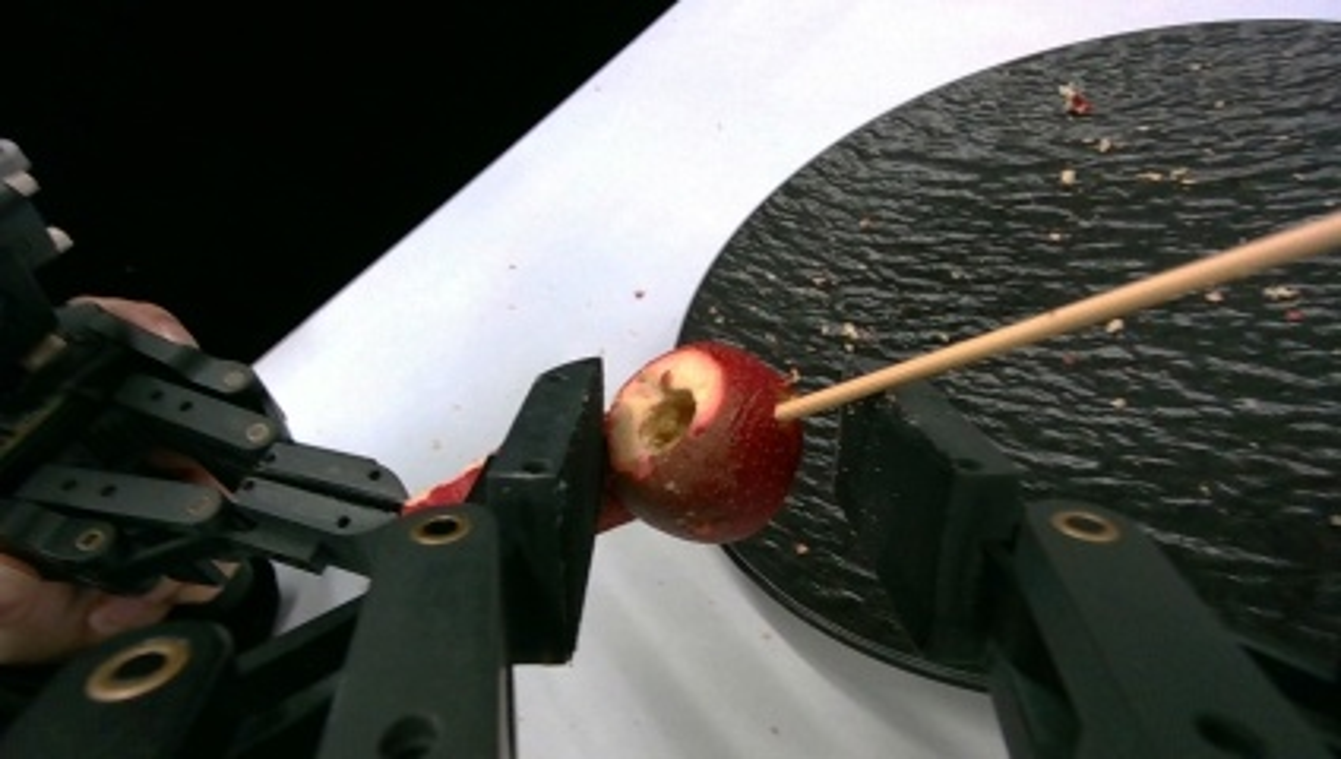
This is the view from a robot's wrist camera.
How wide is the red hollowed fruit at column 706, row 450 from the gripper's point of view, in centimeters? I'd say 2.7 cm.
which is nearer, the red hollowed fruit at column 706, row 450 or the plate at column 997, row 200 The red hollowed fruit is closest.
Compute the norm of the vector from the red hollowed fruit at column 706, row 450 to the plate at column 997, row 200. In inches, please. Best guess: 6.7 in.
